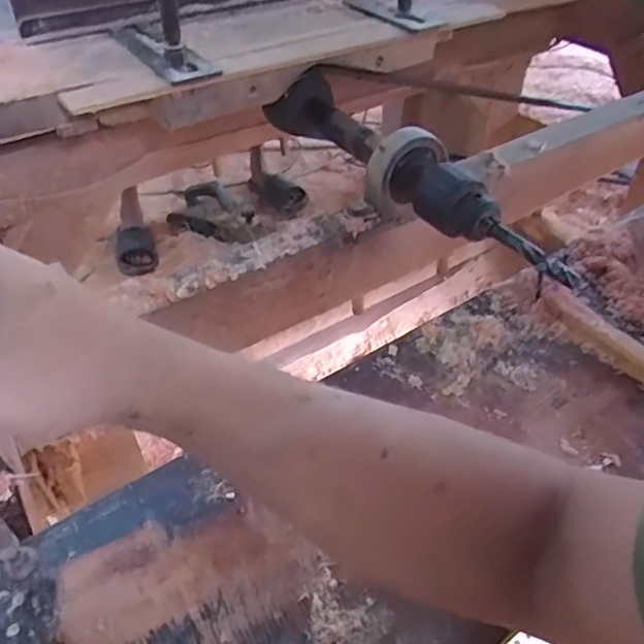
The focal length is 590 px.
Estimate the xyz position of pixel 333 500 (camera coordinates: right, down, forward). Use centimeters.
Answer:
(0.6, 8.7, 28.9)

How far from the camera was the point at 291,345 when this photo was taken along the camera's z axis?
4.392 ft

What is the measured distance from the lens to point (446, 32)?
807 mm

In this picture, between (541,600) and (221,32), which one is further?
(221,32)

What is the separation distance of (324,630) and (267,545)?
65mm

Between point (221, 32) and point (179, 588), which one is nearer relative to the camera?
point (179, 588)

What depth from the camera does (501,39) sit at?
1.167 metres

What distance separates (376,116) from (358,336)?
3.070 ft

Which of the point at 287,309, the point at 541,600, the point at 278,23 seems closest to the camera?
the point at 541,600

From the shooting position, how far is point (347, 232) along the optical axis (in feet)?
2.056

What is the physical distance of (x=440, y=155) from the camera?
648 mm

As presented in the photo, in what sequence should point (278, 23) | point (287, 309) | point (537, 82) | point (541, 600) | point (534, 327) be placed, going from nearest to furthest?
1. point (541, 600)
2. point (534, 327)
3. point (287, 309)
4. point (278, 23)
5. point (537, 82)

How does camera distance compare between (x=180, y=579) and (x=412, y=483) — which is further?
(x=180, y=579)

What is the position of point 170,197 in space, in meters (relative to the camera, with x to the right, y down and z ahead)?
(-0.481, -0.395, 1.871)

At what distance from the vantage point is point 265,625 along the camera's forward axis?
0.358 m

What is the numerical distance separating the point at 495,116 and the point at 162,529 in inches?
44.26

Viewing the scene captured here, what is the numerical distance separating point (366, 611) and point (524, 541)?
0.401 ft

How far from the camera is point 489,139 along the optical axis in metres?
1.307

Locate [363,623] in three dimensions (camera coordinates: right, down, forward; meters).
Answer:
(0.025, 0.184, 0.358)

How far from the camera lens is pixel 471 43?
1.208m

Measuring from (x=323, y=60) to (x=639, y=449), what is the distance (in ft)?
1.794

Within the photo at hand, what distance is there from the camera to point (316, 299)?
0.679 metres

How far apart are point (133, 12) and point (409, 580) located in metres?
0.810
